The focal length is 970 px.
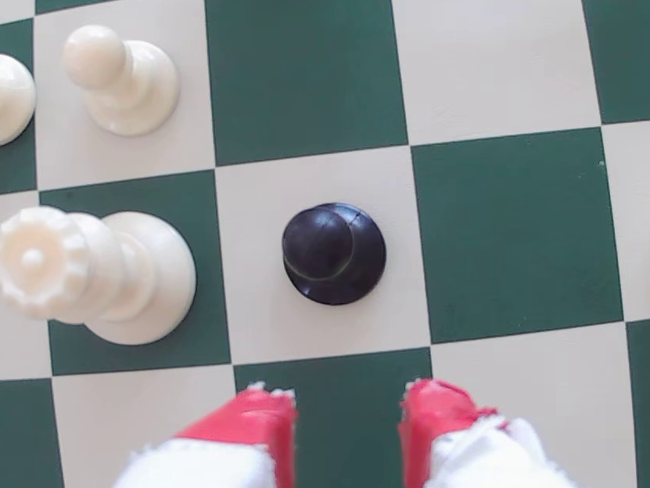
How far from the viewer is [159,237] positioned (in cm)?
17.7

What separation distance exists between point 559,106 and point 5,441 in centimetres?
12.8

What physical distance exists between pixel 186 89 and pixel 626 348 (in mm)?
98

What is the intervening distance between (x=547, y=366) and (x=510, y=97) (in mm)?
51

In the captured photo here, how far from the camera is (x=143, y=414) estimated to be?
7.12 inches

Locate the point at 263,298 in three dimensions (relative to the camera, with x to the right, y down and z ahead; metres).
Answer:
(-0.011, 0.010, 0.181)

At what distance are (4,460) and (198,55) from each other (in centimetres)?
9.1

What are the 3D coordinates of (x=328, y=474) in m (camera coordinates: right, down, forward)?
(0.001, 0.043, 0.177)

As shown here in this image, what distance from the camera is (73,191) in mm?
186

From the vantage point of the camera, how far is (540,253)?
0.579ft

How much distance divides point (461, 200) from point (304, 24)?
46mm

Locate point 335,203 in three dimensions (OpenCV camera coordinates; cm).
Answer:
(0.2, -0.7, 17.4)

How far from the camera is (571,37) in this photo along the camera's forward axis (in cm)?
17.9

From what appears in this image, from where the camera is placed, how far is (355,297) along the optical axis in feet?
0.574

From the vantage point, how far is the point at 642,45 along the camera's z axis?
0.582 ft

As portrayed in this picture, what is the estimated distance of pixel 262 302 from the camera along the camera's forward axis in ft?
0.592

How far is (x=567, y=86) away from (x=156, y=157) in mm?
80

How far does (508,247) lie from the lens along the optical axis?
0.177m
